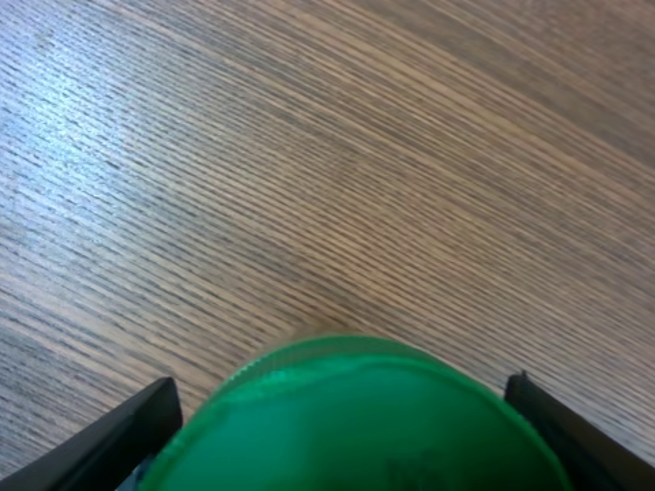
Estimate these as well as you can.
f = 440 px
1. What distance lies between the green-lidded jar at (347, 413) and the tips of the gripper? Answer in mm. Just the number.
36
